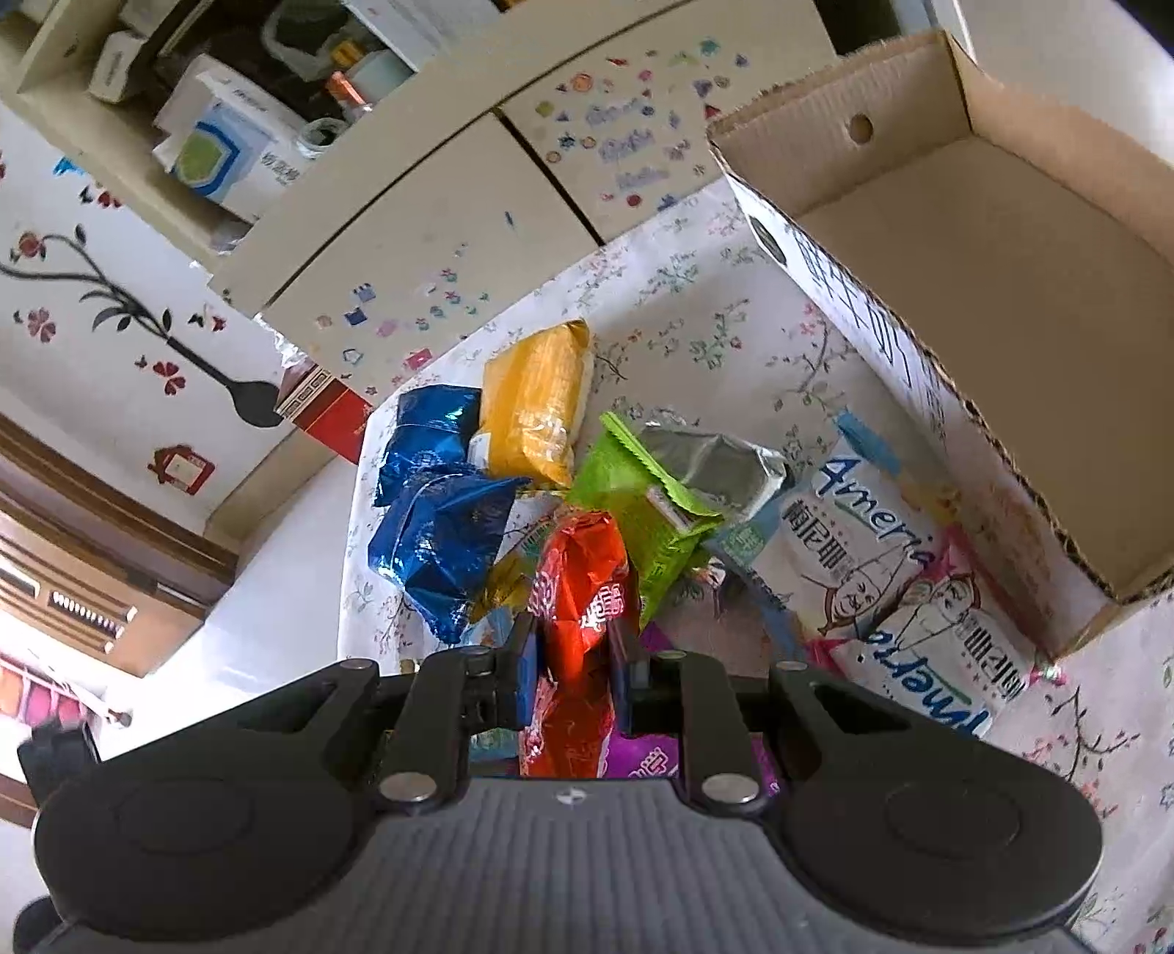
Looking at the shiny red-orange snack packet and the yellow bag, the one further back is the yellow bag.
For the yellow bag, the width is 6 cm.
